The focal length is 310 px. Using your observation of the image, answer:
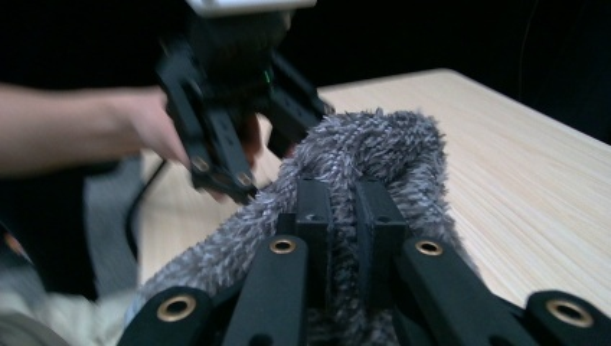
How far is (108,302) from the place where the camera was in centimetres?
34.9

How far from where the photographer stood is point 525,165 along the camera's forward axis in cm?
40.0

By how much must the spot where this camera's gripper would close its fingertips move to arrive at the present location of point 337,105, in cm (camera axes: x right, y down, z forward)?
(4.7, -12.0, 41.9)

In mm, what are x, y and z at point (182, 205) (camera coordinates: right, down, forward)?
(-135, 36, 343)

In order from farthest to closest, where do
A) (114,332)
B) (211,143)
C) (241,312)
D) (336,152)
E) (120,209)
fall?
1. (120,209)
2. (114,332)
3. (211,143)
4. (336,152)
5. (241,312)

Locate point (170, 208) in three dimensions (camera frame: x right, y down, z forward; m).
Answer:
(-0.146, 0.039, 0.339)

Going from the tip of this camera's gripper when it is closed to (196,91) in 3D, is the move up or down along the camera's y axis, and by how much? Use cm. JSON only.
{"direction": "up", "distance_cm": 5.1}

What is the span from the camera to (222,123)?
174 mm

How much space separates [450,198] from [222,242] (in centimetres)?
32.6

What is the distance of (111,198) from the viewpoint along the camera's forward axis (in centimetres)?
135.1

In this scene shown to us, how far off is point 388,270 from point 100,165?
37.7 centimetres

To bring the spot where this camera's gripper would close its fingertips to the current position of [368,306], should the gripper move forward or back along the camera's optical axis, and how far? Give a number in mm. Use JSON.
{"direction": "back", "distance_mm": 34}

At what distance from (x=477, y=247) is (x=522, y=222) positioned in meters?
0.068

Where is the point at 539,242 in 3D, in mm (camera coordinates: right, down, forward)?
(226, 68, 299)

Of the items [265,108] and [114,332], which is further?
[114,332]

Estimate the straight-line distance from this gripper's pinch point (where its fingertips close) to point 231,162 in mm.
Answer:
72

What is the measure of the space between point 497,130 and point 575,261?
9.41 inches

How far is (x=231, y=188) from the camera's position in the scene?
16.6cm

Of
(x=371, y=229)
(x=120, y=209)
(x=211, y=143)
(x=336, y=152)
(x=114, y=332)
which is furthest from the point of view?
(x=120, y=209)

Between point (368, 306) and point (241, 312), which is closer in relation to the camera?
point (241, 312)

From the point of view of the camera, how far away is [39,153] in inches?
11.44

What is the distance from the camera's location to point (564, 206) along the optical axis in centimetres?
33.8

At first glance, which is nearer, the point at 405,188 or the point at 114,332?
the point at 405,188

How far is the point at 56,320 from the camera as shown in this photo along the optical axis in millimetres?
322

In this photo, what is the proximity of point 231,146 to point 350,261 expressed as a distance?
10.8 centimetres

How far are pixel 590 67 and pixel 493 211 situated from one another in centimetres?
130.1

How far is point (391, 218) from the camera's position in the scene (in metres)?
0.073
